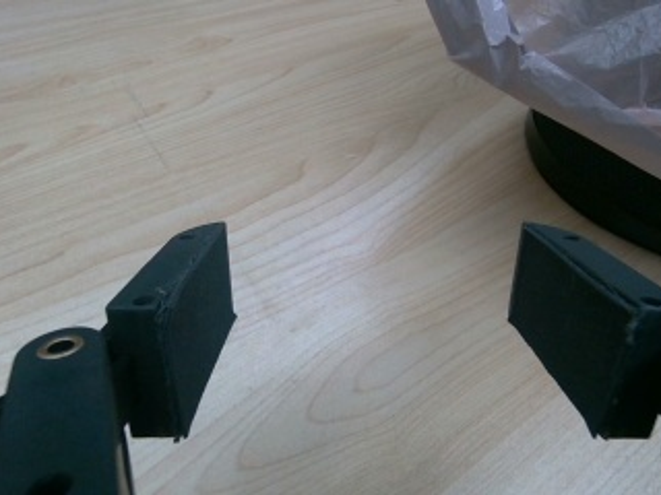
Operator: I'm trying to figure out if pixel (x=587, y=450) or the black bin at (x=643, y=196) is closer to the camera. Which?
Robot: Pixel (x=587, y=450)
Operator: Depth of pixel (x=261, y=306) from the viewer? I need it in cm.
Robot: About 19.8 centimeters
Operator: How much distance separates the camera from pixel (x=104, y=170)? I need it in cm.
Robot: About 24.9 centimeters
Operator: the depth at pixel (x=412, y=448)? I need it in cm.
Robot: About 16.3 centimeters
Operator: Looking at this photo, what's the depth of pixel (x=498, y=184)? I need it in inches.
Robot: About 10.2 inches
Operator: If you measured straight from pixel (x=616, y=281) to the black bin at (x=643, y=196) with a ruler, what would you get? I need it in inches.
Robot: About 7.3 inches
